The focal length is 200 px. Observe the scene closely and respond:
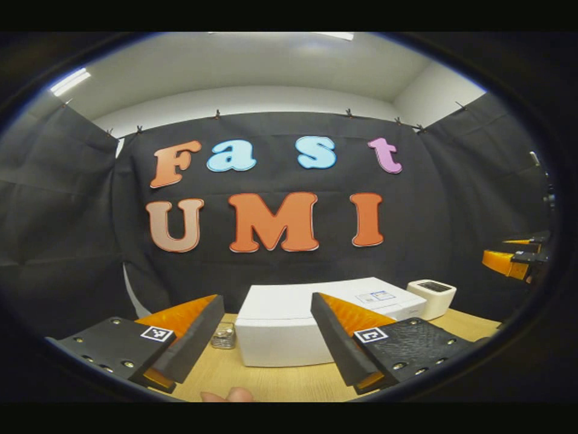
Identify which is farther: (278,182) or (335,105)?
(335,105)

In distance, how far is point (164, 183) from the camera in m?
0.82

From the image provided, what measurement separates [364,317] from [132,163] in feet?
4.27

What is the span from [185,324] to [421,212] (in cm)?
107.0

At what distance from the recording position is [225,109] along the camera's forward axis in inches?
47.31

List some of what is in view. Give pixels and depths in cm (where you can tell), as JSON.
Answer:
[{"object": "little white toaster-looking appliance", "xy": [432, 296]}, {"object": "white microwave oven", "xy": [289, 329], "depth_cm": 34.0}, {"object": "small clear glass jar", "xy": [223, 336]}]

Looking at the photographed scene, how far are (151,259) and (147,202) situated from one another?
34.8 centimetres

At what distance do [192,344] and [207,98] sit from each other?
1.70 metres

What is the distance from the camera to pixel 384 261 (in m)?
0.80

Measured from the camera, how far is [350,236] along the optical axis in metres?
0.81

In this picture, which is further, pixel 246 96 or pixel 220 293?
pixel 246 96

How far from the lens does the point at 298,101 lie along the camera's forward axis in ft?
4.29

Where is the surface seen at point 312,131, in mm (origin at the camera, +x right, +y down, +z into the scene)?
(133, -481, 879)

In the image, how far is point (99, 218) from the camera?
2.098 feet

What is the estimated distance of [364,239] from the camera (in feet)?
2.64

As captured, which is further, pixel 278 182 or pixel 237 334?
pixel 278 182

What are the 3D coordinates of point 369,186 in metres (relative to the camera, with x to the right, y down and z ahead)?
(0.375, -0.157, 0.834)

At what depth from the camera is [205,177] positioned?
0.82 m
